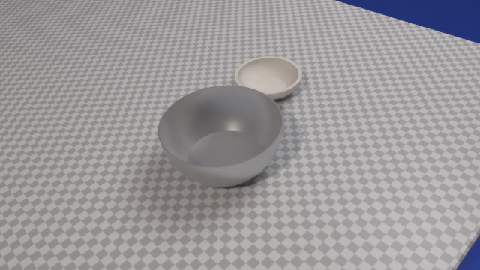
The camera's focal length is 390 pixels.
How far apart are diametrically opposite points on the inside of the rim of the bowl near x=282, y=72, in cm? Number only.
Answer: 8
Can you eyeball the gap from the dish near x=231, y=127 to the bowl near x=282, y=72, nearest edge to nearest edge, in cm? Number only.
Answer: 3
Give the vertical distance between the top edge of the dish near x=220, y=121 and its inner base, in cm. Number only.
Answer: 5
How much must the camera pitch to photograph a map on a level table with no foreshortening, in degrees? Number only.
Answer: 48
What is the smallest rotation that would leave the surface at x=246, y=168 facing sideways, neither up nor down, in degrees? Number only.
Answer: 6
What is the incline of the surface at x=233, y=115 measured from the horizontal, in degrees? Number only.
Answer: 59
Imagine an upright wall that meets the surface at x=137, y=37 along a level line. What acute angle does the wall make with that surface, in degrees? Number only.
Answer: 90
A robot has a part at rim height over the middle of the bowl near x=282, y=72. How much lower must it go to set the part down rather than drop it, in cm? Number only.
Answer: 2
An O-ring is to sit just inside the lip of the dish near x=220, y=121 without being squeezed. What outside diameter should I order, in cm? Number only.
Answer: 12
